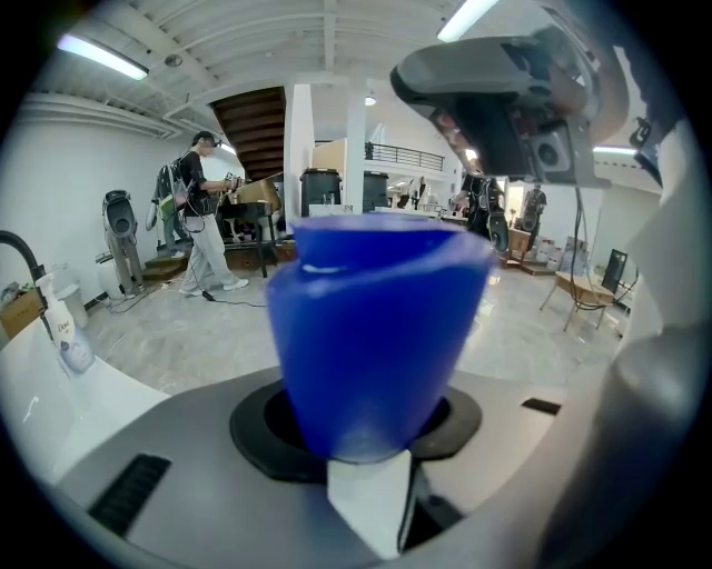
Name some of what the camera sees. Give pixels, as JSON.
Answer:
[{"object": "bottle", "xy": [73, 346]}]

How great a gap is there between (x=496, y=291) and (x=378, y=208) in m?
1.825

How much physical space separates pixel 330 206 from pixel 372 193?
973 millimetres

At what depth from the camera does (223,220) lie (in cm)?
197.3

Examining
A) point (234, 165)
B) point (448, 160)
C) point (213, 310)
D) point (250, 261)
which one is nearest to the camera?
point (213, 310)

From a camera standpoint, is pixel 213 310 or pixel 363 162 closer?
pixel 213 310

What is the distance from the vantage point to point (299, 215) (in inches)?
99.81

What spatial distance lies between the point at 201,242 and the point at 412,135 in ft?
29.835

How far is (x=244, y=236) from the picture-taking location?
80.54 inches

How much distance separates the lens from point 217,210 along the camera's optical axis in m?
1.447

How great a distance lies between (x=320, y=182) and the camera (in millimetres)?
2083

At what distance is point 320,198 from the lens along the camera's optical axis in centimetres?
216.7

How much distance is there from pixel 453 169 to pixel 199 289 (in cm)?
952.6

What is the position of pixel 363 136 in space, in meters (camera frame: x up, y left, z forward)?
(1.767, -0.116, 1.698)

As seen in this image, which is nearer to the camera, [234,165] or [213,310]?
[213,310]

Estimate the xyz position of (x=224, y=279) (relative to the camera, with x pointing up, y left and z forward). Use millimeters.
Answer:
(-7, 1342, 1484)

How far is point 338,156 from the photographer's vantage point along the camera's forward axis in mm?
2920

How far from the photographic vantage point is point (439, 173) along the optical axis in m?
7.048
